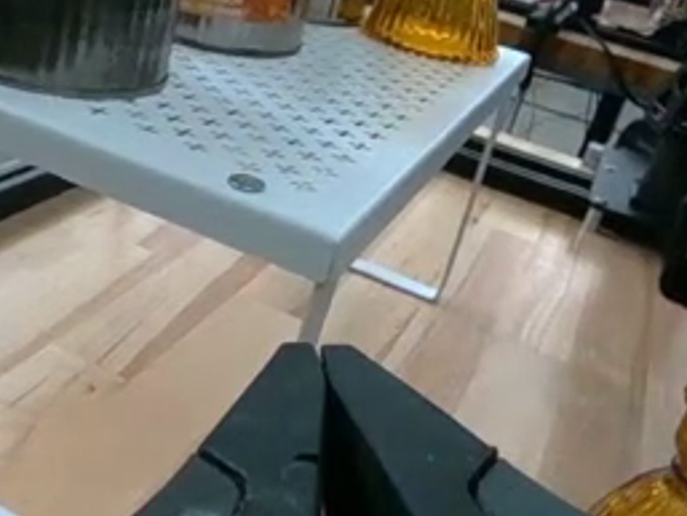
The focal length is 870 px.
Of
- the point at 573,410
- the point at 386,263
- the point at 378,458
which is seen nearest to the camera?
the point at 378,458

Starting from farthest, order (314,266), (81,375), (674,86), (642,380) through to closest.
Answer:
(674,86) > (642,380) > (81,375) > (314,266)

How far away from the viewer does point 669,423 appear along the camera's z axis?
19.28 inches

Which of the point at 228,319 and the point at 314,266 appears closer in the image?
the point at 314,266

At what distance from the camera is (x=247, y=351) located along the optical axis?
441 mm

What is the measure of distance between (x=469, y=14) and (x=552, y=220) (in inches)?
13.65

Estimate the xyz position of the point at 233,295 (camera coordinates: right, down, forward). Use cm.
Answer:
(-6.4, 2.1, 48.9)

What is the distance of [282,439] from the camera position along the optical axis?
0.078 metres

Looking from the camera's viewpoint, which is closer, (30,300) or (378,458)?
(378,458)

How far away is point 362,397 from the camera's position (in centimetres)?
8.9

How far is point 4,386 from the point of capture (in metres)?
0.364

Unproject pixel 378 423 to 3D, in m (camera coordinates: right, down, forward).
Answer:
(0.003, 0.016, 0.083)

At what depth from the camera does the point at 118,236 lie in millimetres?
518

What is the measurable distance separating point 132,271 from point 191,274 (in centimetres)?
3.5

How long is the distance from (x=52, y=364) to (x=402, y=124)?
198mm

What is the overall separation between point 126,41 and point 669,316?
0.475 metres

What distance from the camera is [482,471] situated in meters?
0.073

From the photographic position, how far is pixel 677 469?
34.1cm

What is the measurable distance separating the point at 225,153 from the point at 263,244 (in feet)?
0.129

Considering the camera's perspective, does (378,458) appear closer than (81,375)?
Yes

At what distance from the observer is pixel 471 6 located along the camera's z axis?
0.418 m

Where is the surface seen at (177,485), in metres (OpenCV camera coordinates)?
(-0.014, 0.018, 0.069)
